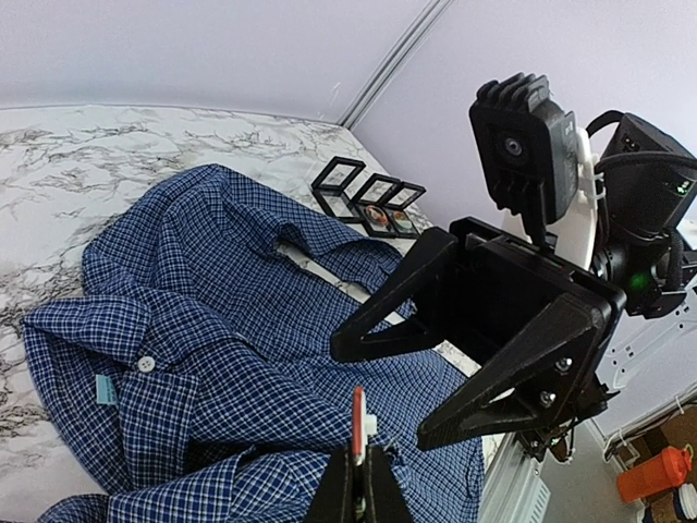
To come at the white button at (146, 364) from its side facing the gripper, should you approach it from its left or right, in the camera's view?
1. left 2. right
2
After exchanging the two side halves of this picture, would the left half contain the white button at (146, 364)?
1. yes 2. no
2
